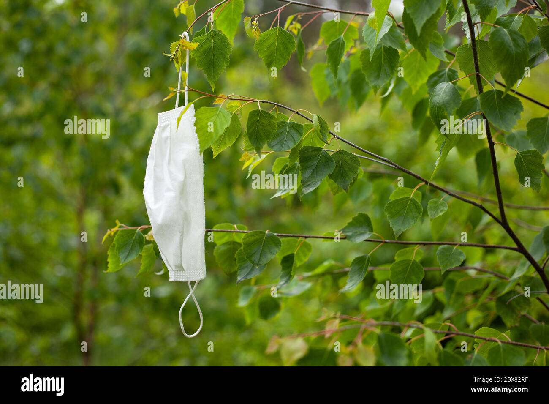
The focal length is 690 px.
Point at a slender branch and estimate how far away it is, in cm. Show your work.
Location: (362, 149)
Edge pixels: (179, 90), (500, 222)
Span in pixels = sqrt((500 - 179)^2 + (222 - 90)^2) = 347 px
True span: about 36.2 cm
Depth = focal length * true span / span in pixels = 690 * 36.2 / 347 = 72.0 cm
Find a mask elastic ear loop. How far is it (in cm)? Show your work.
Location: (180, 75)
Edge pixels: (178, 106), (186, 31)
Span in pixels = sqrt((186 - 178)^2 + (106 - 31)^2) = 75 px
True span: about 7.5 cm
Depth = focal length * true span / span in pixels = 690 * 7.5 / 75 = 69.0 cm
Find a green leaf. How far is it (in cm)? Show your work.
Location: (509, 54)
Edge pixels: (502, 27), (516, 82)
Span in pixels = sqrt((516 - 502)^2 + (82 - 27)^2) = 57 px
True span: about 5.1 cm
Depth = focal length * true span / span in pixels = 690 * 5.1 / 57 = 61.7 cm
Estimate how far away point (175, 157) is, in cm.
73.7
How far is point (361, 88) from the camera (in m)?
0.894
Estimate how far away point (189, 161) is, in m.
0.735
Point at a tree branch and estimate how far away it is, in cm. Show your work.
Location: (387, 242)
Edge pixels: (206, 231), (519, 250)
Span in pixels = sqrt((519 - 206)^2 + (250 - 231)^2) = 314 px
True span: about 33.7 cm
Depth = focal length * true span / span in pixels = 690 * 33.7 / 314 = 74.1 cm
